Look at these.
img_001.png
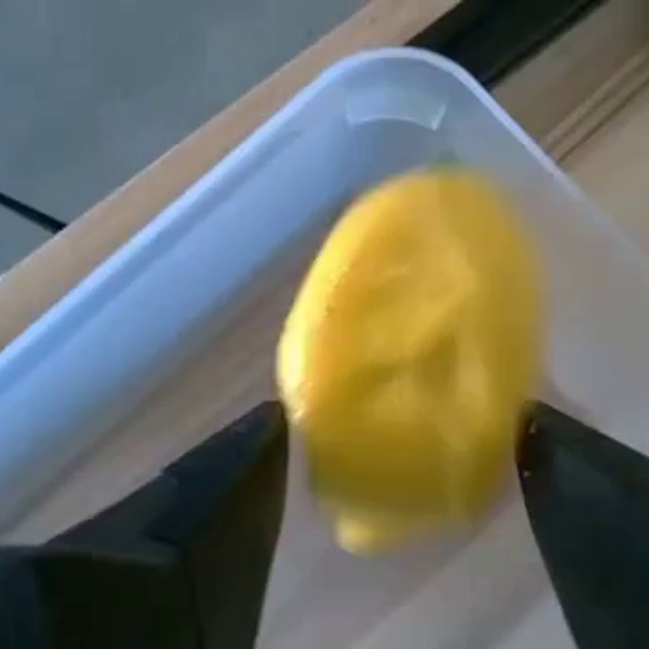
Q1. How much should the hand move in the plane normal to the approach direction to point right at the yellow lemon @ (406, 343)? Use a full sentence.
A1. The sideways and vertical offset from the gripper's axis to the yellow lemon @ (406, 343) is 0.0 in left and 0.7 in up.

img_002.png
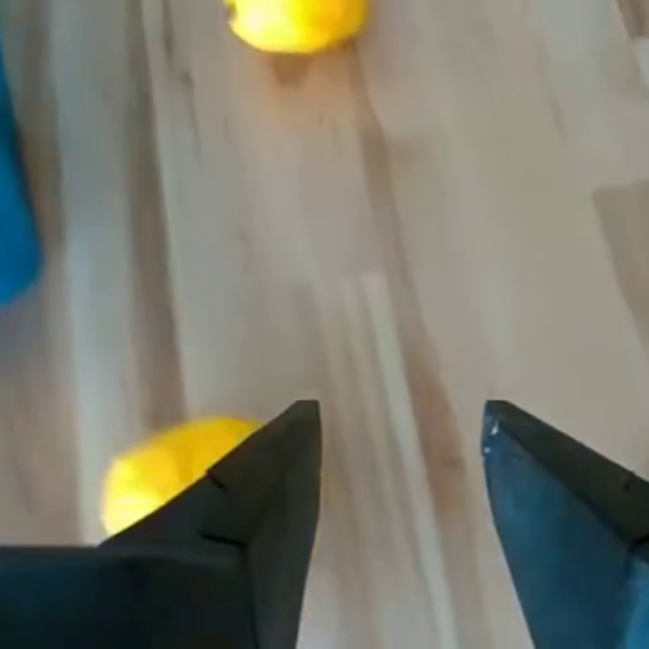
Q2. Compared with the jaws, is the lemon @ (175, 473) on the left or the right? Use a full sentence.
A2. Relative to the end effector, the lemon @ (175, 473) falls on the left.

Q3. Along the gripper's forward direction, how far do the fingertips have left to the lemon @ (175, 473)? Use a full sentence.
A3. To be level with the lemon @ (175, 473), the gripper must still advance 2.3 in.

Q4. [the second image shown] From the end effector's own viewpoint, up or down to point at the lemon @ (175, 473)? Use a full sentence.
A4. In image space, the end effector points at the lemon @ (175, 473) after moving down.

